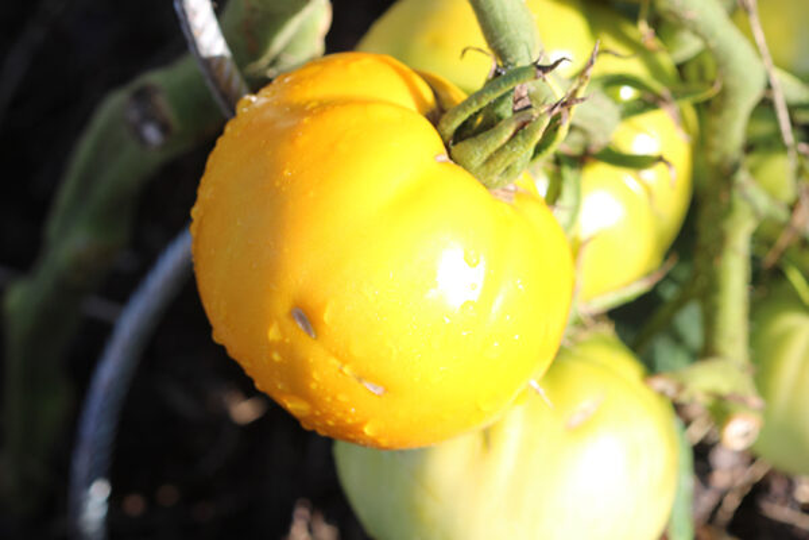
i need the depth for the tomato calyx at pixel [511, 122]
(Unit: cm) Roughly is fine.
approx. 22 cm
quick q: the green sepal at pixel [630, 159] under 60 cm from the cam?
yes
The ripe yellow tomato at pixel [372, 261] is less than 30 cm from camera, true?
yes
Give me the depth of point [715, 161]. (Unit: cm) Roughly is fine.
approx. 33 cm
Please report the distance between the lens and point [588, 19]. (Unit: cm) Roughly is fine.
approx. 31 cm
